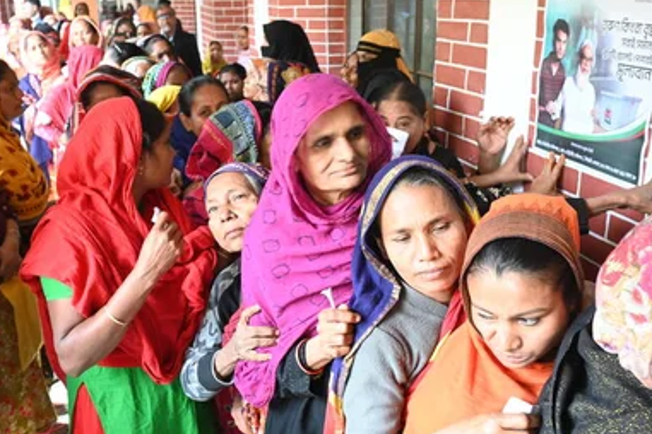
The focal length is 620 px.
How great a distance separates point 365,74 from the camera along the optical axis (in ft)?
10.2

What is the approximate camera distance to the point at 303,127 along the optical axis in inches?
60.6

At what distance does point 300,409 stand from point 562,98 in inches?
46.2

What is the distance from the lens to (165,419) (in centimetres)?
184

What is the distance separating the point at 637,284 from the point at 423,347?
49cm

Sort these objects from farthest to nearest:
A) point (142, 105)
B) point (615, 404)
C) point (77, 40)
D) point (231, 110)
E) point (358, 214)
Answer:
point (77, 40) → point (231, 110) → point (142, 105) → point (358, 214) → point (615, 404)

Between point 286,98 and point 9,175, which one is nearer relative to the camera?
point 286,98

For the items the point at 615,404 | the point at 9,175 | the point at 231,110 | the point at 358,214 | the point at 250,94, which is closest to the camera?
the point at 615,404

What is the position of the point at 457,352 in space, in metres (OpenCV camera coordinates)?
(0.25, 0.26, 1.19)

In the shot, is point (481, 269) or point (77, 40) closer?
point (481, 269)

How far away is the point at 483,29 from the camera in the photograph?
218 centimetres

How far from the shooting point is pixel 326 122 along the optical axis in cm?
158

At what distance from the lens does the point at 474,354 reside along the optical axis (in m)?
1.17

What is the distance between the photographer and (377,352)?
126 cm

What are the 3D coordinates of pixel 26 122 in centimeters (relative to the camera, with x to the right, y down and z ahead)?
(-238, -76, 492)

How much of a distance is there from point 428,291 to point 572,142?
2.70 feet

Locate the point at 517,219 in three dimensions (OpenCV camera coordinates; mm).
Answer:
(344, 4, 1111)

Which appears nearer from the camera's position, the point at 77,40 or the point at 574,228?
the point at 574,228

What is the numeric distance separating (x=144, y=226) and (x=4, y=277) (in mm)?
996

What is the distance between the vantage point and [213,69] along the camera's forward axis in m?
5.78

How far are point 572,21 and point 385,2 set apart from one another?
2.27 m

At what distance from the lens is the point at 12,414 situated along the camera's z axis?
8.28 ft

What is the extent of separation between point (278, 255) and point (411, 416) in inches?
19.5
